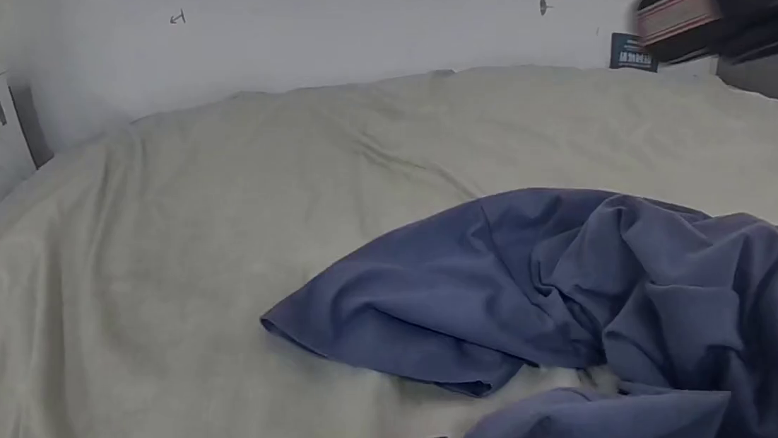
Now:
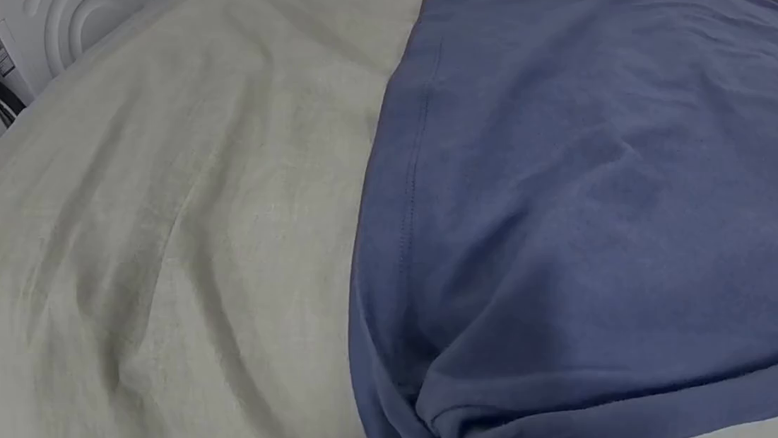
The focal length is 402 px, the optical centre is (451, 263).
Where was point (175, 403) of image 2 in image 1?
out of view
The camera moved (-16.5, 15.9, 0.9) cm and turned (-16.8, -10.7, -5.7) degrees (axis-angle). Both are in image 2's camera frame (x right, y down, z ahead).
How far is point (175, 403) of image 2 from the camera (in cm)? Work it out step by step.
Same point in image 1: out of view, so can't triangulate
Depth by eye ≈ 12.6 cm
